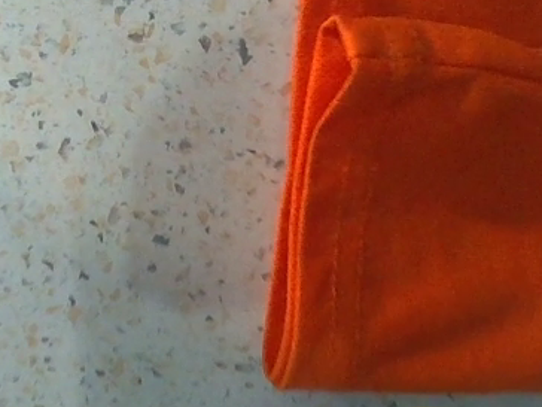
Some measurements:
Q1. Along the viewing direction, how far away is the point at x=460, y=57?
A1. 12.9 centimetres

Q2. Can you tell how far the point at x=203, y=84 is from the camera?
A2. 13.4 centimetres

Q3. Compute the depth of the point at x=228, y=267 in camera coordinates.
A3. 14.5 centimetres

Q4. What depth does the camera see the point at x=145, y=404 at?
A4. 14.9 centimetres

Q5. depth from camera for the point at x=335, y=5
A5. 13.0 centimetres

